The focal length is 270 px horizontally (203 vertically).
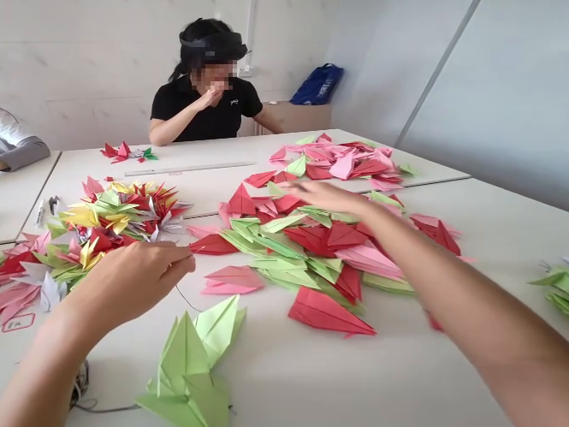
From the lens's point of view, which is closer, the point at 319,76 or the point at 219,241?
the point at 219,241

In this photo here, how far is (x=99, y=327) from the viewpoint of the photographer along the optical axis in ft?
0.645

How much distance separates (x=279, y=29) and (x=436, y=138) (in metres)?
1.403

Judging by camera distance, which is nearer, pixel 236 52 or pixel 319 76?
pixel 236 52

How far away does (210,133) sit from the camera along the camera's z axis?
43.45 inches

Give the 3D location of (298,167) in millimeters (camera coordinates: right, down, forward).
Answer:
(40, -187, 850)

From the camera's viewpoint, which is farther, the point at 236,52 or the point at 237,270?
the point at 236,52

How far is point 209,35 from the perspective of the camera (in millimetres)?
715

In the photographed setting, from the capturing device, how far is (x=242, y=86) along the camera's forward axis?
1065 millimetres

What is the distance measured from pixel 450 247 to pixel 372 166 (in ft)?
1.200

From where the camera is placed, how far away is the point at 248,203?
24.61 inches

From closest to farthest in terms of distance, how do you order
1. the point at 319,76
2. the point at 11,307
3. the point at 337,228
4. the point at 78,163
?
the point at 11,307
the point at 337,228
the point at 78,163
the point at 319,76

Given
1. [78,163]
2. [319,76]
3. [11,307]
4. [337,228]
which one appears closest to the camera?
[11,307]

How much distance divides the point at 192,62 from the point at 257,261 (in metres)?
0.934

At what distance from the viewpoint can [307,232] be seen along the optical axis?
0.559 metres

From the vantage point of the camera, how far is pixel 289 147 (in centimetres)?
105.5

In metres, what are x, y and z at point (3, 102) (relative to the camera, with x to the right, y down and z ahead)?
(-1.749, -0.917, 1.201)

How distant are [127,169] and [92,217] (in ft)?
1.266

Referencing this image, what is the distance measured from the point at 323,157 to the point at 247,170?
26.3 cm

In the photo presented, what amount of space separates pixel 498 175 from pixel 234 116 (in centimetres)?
133.5

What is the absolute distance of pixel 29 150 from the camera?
67.3 centimetres

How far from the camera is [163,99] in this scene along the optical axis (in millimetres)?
951

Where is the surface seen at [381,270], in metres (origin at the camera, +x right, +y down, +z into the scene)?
(0.154, 0.122, 0.551)
